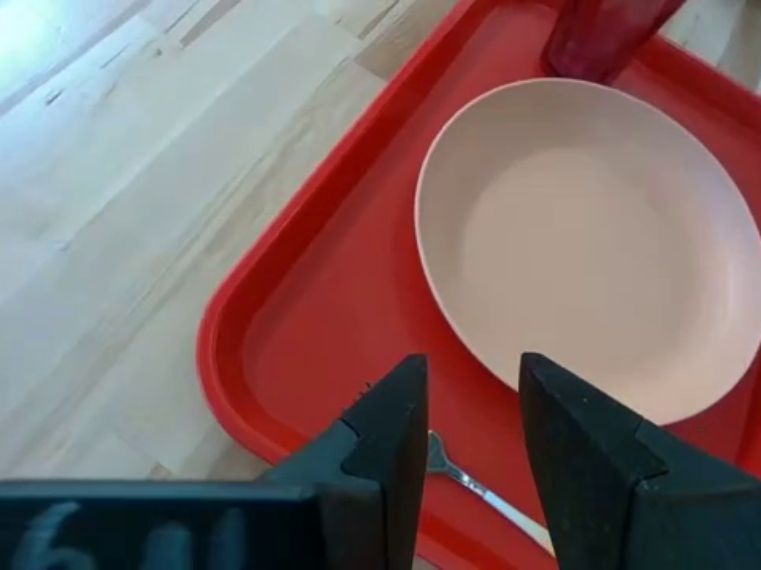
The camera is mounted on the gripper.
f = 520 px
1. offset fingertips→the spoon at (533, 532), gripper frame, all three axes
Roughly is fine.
right by 5cm, down by 18cm and forward by 13cm
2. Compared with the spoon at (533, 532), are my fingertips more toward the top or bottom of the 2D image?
top
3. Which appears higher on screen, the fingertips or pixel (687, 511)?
the fingertips
